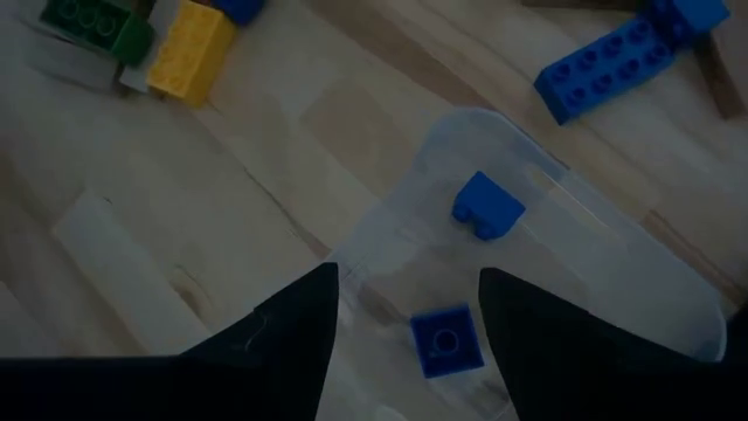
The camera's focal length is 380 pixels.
Looking at this image, is the yellow brick at <182, 71> placed to the right or the left of the small blue block at <448, 349>?
=> left
can you tell me if the small blue block at <448, 349> is down or up from the yellow brick at <182, 71> in the picture?
=> down
